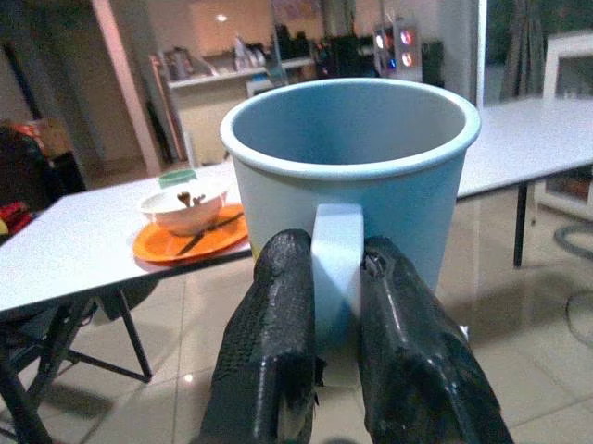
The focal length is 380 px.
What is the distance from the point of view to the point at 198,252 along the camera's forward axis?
55.4 centimetres

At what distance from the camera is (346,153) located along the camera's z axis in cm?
15.5

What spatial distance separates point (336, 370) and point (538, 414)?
3.738ft

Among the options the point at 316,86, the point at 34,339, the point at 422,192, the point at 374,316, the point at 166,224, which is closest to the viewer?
the point at 374,316

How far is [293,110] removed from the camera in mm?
144

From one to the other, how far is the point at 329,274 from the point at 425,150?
0.08 meters

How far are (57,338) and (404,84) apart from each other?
90.9cm

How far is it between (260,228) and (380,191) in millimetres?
40

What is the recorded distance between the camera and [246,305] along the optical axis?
0.07 meters

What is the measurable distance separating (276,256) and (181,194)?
2.116 feet

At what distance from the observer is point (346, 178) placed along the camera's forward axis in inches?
3.43

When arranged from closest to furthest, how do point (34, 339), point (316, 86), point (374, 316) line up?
point (374, 316)
point (316, 86)
point (34, 339)

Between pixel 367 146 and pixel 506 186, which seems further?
pixel 506 186

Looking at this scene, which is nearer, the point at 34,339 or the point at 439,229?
the point at 439,229

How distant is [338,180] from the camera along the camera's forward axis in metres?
0.09

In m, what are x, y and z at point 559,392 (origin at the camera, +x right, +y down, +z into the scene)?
(0.687, 0.454, 0.993)

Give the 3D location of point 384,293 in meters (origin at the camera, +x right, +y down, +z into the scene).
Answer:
(0.016, 0.013, 0.069)

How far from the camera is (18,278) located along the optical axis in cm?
63.0

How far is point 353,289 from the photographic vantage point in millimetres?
79

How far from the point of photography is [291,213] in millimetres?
99

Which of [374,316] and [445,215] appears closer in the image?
[374,316]

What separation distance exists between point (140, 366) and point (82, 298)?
0.93m

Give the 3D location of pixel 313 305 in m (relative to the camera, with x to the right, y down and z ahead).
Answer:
(0.003, 0.016, 0.070)
